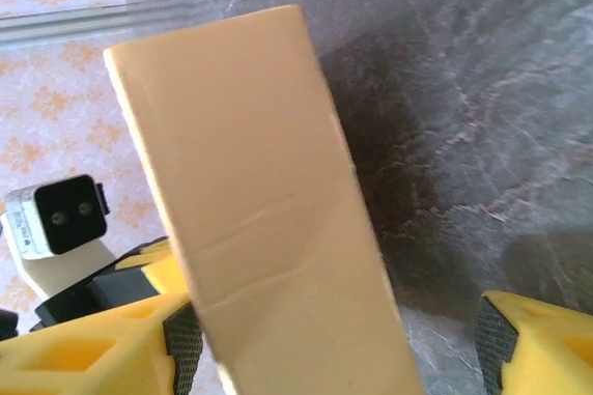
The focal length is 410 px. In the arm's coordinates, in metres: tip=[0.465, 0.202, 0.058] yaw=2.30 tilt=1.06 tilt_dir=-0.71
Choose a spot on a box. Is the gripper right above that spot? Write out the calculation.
Box: pixel (226, 103)
Where the gripper would land: (337, 309)
Error right in the picture ≈ -0.028 m
Error up in the picture ≈ 0.044 m
Picture right, in the arm's axes = (cos(yaw), sin(yaw)) = (cos(2.30), sin(2.30)) = (-0.666, 0.746)
Picture up, in the arm's axes = (-sin(yaw), cos(yaw)) = (-0.746, -0.666)
Move = error right × picture right + error up × picture up = -0.028 × (-0.666, 0.746) + 0.044 × (-0.746, -0.666) = (-0.014, -0.050) m
New position = tip + move = (0.465, 0.202) + (-0.014, -0.050) = (0.451, 0.152) m
Distance to move = √((-0.014)² + (-0.050)²) = 0.052 m
Lined up (within 0.02 m)? 0.052 ≥ 0.02, so no
